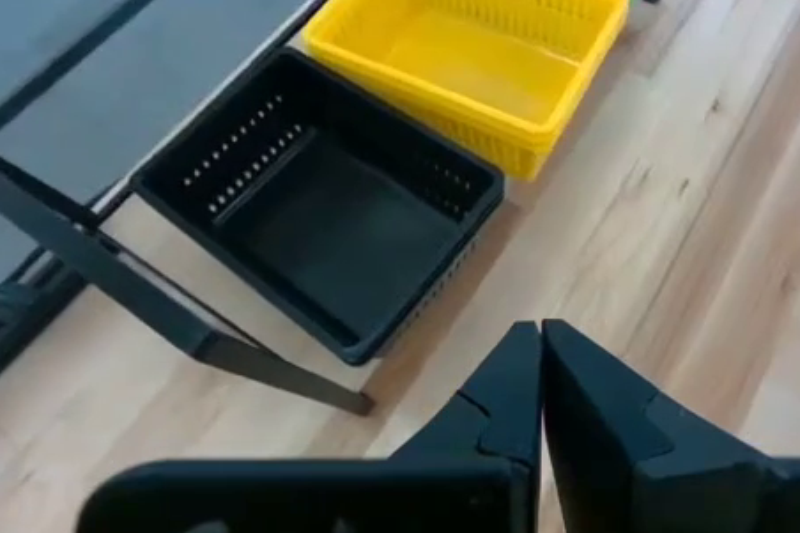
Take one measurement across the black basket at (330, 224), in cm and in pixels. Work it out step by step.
Physical size ≈ 11.4 cm
Edges: (245, 283), (385, 109)
Size in pixels = √((385 − 245)² + (283 − 109)²) = 223 px
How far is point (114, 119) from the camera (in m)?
1.565
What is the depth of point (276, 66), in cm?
32.0
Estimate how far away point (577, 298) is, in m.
0.365
